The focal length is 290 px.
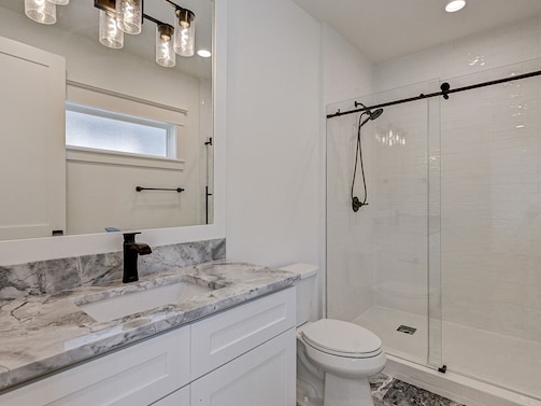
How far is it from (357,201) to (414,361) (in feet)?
4.30

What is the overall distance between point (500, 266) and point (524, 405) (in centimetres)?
111

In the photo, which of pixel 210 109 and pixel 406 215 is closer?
pixel 210 109

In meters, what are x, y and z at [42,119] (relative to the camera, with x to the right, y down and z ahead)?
(-0.82, -0.31, 1.12)

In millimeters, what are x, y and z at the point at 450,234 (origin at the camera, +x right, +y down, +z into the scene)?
(1629, 279, 2493)

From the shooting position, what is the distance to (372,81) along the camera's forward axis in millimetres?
3008

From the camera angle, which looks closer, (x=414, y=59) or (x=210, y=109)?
(x=210, y=109)

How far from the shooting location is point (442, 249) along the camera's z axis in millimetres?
2543

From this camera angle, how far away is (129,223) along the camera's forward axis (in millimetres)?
1329

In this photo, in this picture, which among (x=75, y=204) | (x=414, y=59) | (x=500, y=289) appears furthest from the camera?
(x=414, y=59)

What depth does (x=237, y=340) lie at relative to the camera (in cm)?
104

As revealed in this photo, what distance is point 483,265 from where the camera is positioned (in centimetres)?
233

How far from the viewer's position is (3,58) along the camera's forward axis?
1053 millimetres

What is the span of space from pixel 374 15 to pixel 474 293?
8.00 ft

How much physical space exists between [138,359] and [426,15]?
9.06ft

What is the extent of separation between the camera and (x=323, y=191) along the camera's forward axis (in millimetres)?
2384

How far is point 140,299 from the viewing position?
1.20m

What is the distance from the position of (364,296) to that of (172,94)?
2.30 m

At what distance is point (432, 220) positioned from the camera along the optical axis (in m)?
2.16

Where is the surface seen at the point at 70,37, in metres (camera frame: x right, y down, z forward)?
(-0.77, -0.64, 1.18)

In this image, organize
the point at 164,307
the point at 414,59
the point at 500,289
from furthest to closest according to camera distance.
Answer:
the point at 414,59
the point at 500,289
the point at 164,307

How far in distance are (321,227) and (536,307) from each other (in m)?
1.76

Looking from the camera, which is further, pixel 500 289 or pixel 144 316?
pixel 500 289
